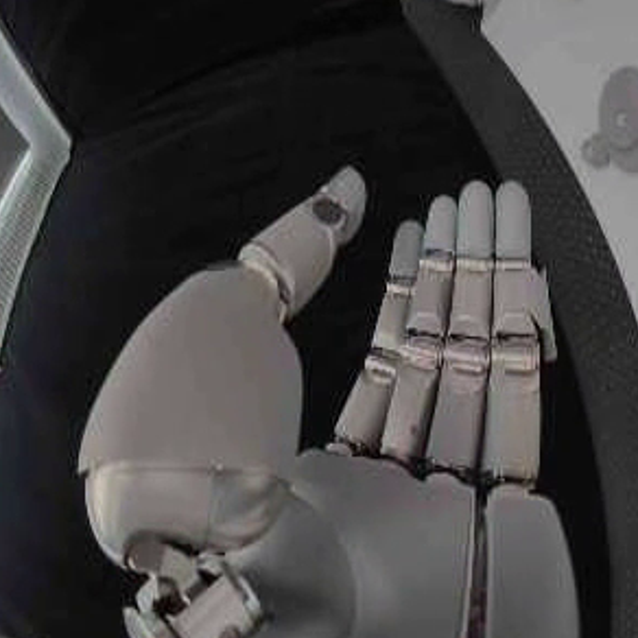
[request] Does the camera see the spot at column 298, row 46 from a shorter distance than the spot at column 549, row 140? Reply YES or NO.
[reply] NO
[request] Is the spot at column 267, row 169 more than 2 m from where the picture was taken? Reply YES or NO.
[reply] NO
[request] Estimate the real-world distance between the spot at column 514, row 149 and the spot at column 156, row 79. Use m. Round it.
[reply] 1.46
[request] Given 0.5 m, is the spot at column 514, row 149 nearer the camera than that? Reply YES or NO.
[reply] YES
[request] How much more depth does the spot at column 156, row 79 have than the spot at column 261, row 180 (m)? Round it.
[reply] 0.29
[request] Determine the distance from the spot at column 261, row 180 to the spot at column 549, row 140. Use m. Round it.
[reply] 0.72
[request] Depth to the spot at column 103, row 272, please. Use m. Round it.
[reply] 0.79
